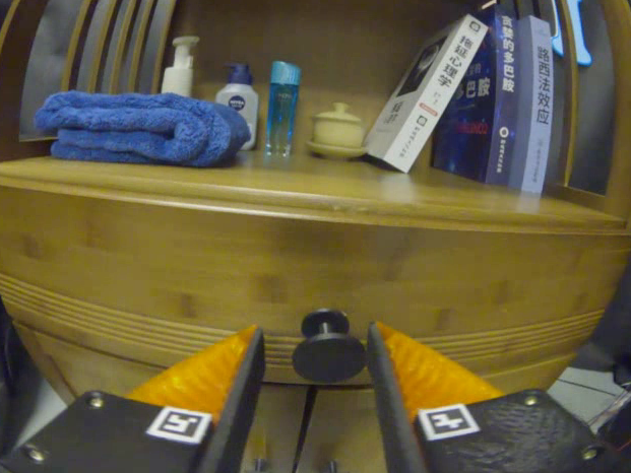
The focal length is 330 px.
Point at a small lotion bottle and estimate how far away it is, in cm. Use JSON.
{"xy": [239, 98], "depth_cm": 43.2}
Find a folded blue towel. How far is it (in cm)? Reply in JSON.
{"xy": [140, 127], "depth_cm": 21.6}
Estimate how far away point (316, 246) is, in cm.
17.2
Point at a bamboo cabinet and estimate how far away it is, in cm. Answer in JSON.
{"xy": [312, 251], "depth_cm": 17.3}
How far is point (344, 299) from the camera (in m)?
0.181
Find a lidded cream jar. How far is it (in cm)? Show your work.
Location: (337, 129)
Edge pixels: (312, 128), (365, 131)
Size in the image = √((365 − 312)² + (131 − 128)²) = 53 px
True size ≈ 7.0 cm
Distance from the camera = focal length × true size / size in the image = 330 × 7.0 / 53 = 43.6 cm
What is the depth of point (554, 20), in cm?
27.3
